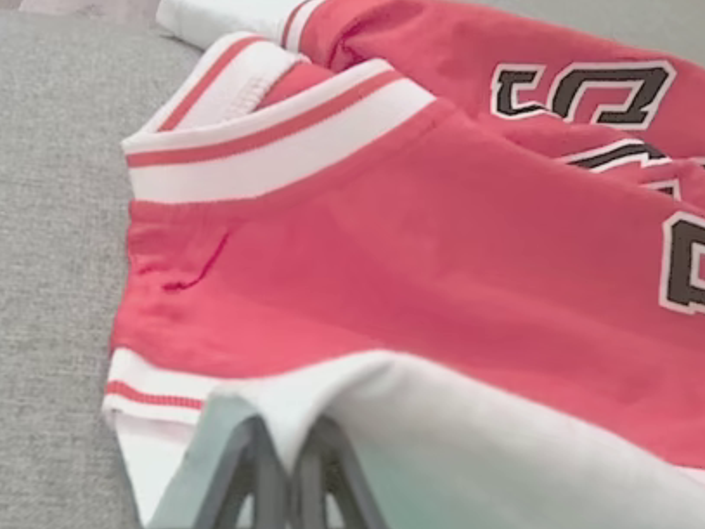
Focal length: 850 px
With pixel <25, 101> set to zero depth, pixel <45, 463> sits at -0.121 m.
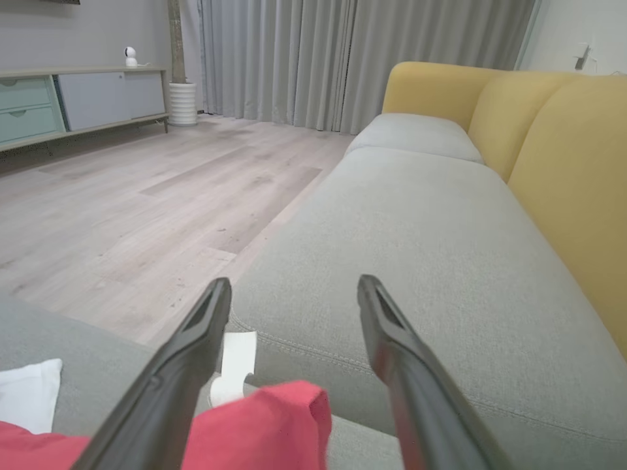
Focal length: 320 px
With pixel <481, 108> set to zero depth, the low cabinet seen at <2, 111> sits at -0.480 m.
